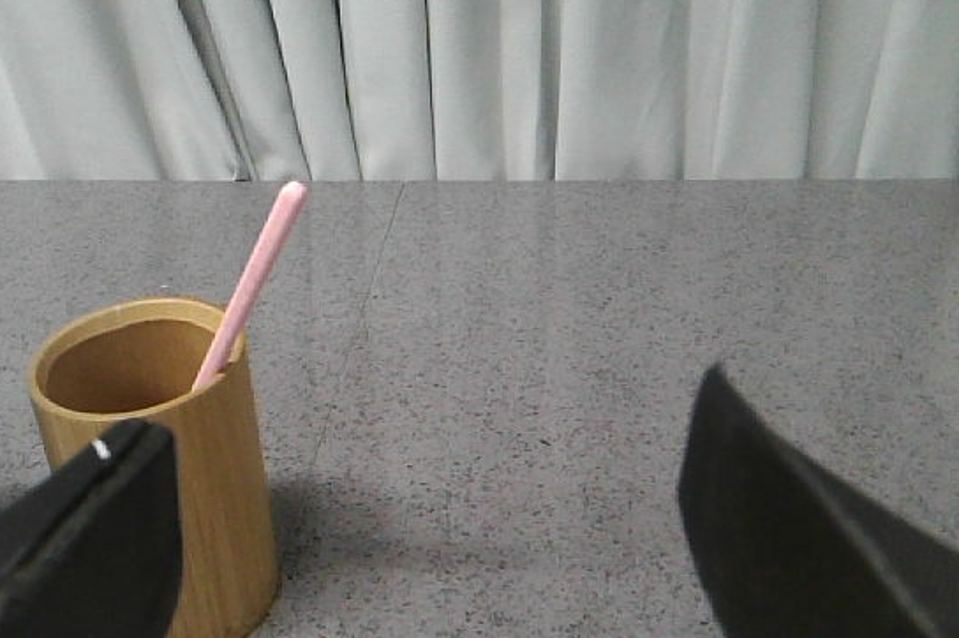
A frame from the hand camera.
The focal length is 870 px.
Query: What is the projected distance from the fingertips to the bamboo holder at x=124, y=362 along the approach direction? (in m)
Result: 0.23 m
Query: The bamboo holder: left or right of the hand?
Result: left
